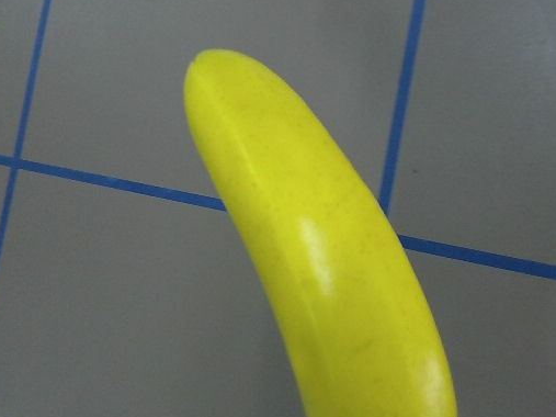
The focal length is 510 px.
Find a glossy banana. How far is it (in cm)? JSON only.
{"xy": [354, 319], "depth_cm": 13.2}
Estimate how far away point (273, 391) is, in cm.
42.3
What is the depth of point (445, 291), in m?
0.389
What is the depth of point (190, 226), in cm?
46.1
